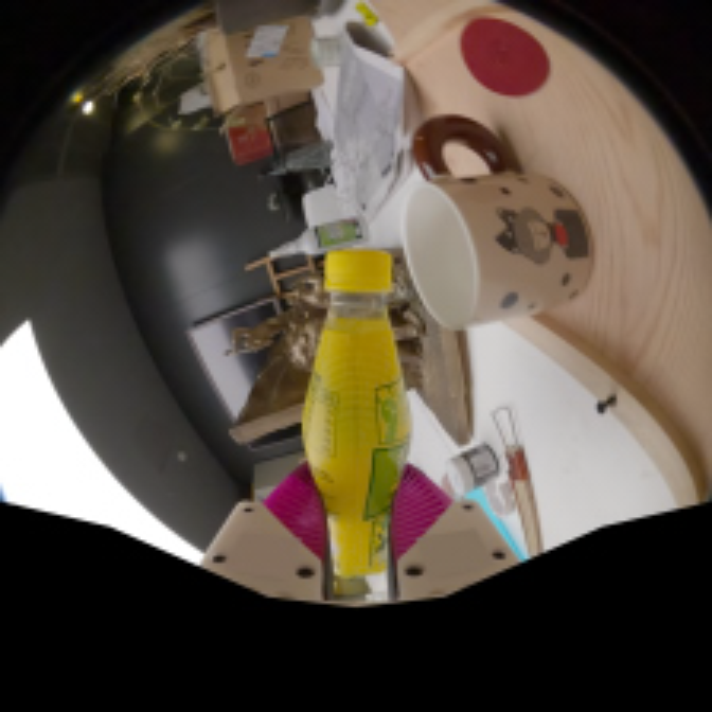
Which is further into the scene, the spot at [176, 497] or the spot at [325, 465]?
=> I think the spot at [176, 497].
In three-dimensional space, how far apart are the spot at [570, 376] and the spot at [325, 465]?
=> That's roughly 185 millimetres.
Which has the lower depth value, the spot at [592, 370] or the spot at [252, 348]?
=> The closer one is the spot at [592, 370].
How far from the camera would you say the spot at [472, 189] is?
=> The camera is 105 millimetres from the spot at [472, 189].
Need to know the nearer one: the spot at [239, 395] or the spot at [570, 376].
=> The spot at [570, 376] is closer.
